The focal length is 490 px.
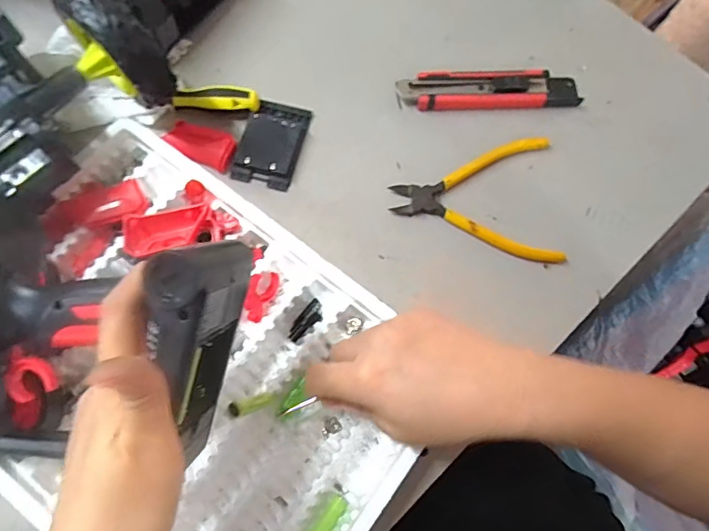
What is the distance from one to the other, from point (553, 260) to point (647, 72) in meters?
0.227

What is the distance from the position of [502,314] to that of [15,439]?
0.348 m

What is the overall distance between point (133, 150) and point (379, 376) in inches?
11.77

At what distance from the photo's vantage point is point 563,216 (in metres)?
0.432

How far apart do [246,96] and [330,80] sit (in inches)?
3.30

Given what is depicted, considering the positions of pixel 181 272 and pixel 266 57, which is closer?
pixel 181 272

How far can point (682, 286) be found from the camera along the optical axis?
19.26 inches

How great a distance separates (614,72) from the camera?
472 millimetres

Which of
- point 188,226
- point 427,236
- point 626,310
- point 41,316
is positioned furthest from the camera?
point 626,310

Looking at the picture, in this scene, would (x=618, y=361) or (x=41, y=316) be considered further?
(x=618, y=361)

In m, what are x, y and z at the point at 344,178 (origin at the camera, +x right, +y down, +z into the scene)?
(-0.009, -0.078, 0.438)

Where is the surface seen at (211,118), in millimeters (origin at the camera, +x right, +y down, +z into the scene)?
(-128, -132, 441)

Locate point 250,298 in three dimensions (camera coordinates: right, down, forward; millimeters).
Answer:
(-79, 25, 370)

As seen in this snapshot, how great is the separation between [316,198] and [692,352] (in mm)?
619

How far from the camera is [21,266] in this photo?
285 mm

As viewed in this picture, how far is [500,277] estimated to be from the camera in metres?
0.412

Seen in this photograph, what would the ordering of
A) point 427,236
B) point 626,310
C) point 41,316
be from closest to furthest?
point 41,316 → point 427,236 → point 626,310

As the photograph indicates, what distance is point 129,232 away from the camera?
371 mm

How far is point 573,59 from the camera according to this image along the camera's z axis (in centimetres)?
47.8

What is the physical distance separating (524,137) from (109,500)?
411mm

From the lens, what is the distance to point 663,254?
0.510 m

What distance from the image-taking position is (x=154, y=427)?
212mm
